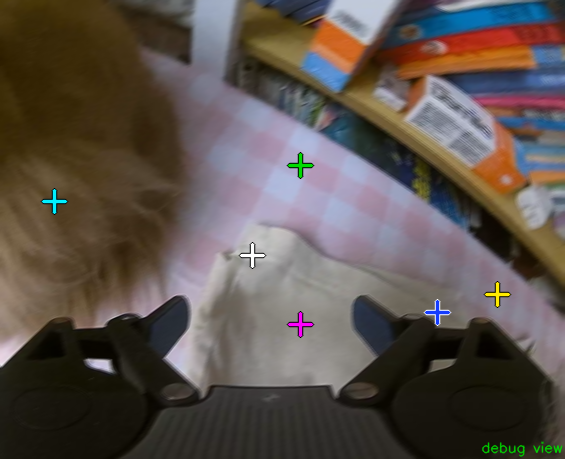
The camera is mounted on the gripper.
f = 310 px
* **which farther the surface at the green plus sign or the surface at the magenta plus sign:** The surface at the green plus sign
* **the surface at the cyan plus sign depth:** 0.108 m
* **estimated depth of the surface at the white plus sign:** 0.216 m
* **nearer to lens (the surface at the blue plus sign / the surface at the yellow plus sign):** The surface at the blue plus sign
